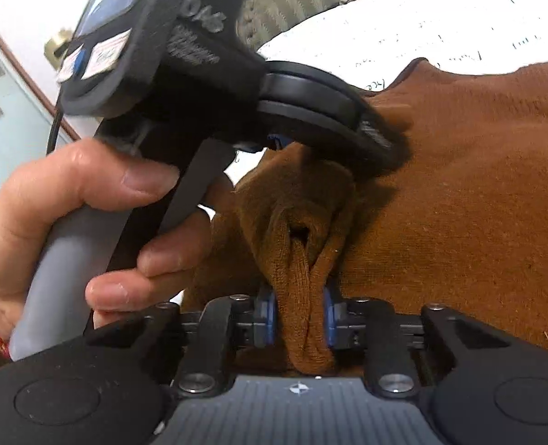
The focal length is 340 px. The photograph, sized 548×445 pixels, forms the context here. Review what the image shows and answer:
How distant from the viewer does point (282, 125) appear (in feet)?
0.364

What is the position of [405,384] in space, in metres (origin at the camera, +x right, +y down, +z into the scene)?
(0.024, 0.031, 0.056)

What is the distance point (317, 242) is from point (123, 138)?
0.079 metres

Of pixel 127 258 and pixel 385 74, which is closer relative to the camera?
pixel 127 258

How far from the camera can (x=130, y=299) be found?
0.111m

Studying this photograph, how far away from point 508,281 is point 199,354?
10.5 cm

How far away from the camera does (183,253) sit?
125 mm

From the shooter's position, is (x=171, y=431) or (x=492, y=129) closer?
(x=171, y=431)

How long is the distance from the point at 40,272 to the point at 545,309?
6.95 inches

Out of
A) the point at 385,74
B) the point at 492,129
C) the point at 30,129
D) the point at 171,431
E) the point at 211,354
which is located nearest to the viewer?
the point at 171,431

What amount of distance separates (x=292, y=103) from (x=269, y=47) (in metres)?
0.689

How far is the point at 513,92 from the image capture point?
0.551 ft

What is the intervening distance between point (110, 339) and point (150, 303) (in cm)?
4.8

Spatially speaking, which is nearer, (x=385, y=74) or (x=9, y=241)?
(x=9, y=241)

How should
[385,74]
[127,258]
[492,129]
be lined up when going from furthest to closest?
[385,74]
[492,129]
[127,258]

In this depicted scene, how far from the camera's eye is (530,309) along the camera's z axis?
9.2cm

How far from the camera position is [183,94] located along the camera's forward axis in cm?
9.2

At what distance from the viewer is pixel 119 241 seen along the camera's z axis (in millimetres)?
111

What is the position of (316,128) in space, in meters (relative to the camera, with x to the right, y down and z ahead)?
(0.014, -0.031, 0.108)

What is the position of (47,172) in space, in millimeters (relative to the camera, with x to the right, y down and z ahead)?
(-70, -14, 86)

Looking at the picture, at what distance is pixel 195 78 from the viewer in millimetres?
88

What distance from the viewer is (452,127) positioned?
174 mm

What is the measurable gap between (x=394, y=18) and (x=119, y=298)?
507 millimetres
